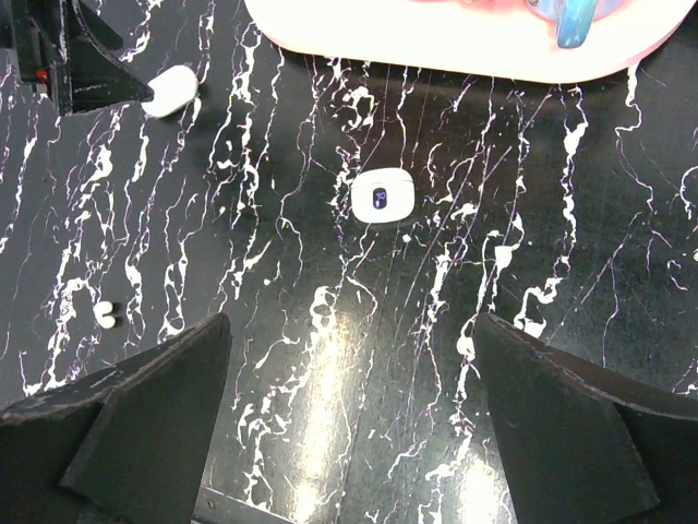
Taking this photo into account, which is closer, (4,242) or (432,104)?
(432,104)

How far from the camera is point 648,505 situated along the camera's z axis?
6.4cm

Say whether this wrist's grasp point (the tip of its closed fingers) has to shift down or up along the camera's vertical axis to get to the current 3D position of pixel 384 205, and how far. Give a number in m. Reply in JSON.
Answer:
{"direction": "up", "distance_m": 0.070}

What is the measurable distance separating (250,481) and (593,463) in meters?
0.368

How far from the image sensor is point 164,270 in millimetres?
437

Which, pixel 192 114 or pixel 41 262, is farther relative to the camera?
pixel 41 262

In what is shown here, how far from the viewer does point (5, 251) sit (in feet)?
1.667

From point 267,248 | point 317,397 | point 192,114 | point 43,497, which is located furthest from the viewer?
point 192,114

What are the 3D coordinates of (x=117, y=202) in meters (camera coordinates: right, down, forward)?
(-0.261, -0.071, 0.469)

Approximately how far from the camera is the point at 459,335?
344 millimetres

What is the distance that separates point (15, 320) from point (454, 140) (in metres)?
0.520

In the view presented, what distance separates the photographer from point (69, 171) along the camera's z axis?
1.630 feet

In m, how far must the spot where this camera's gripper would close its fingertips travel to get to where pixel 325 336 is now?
0.233

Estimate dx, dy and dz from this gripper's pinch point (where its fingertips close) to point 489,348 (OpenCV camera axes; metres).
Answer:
(0.043, 0.006, -0.018)

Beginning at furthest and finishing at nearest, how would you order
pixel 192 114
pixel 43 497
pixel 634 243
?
pixel 192 114 → pixel 634 243 → pixel 43 497

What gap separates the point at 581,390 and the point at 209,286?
0.386 metres

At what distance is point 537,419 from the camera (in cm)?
9.6

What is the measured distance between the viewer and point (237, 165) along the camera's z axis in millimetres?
430

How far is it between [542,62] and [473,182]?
4.08 inches

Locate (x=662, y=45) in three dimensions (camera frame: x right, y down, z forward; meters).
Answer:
(0.242, -0.173, 0.331)

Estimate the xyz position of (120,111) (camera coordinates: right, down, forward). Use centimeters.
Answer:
(-26.8, -17.8, 48.7)

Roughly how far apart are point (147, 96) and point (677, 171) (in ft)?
1.477

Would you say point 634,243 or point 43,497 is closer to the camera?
point 43,497

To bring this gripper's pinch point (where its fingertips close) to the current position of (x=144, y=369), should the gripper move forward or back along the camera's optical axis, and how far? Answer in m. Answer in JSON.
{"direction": "back", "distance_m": 0.056}

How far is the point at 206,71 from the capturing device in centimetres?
45.9

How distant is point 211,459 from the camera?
1.288 ft

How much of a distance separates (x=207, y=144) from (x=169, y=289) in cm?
15.5
